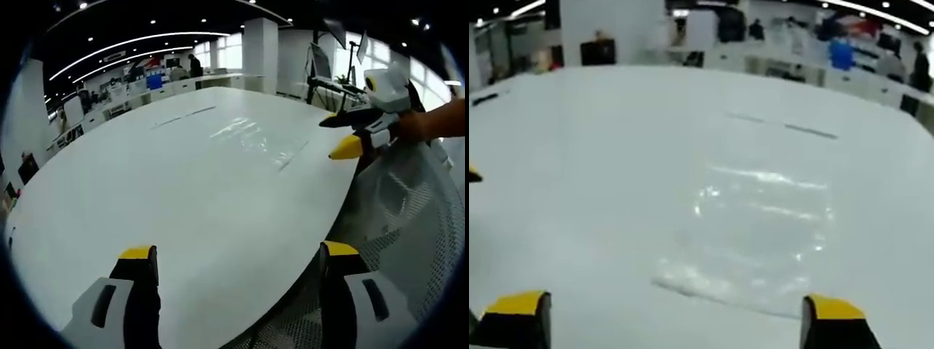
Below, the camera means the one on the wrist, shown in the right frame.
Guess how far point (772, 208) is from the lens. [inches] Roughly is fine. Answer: 12 inches.
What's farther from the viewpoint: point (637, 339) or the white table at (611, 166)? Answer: The white table at (611, 166).
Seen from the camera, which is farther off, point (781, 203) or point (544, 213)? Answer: Point (781, 203).
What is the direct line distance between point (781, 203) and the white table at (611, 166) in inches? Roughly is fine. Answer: 10 inches.
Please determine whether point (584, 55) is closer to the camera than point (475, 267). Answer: No.
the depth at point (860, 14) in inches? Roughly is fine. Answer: 146 inches.
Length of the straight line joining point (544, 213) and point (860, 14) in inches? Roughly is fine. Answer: 230 inches.
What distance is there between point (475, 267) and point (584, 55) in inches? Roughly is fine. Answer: 104 inches.
